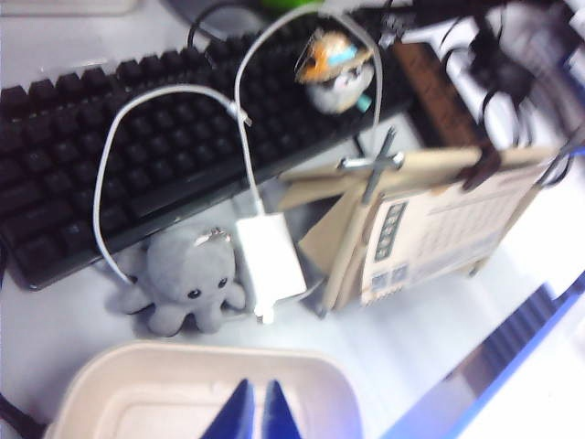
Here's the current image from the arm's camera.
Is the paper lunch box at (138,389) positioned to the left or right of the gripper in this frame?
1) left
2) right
1
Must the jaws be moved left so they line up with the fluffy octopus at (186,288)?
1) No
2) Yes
2
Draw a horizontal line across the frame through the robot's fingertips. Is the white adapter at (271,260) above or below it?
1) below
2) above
2
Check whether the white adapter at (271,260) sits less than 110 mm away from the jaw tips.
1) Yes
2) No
2
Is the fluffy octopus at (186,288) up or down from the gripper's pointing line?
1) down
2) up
1
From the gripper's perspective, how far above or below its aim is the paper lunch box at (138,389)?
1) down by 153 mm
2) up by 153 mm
1
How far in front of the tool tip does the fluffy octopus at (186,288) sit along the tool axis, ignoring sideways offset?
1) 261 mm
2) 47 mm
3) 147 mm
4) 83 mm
3
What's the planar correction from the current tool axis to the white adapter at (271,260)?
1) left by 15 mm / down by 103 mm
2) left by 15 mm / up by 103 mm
1
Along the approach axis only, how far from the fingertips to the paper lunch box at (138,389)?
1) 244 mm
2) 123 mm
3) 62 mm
2
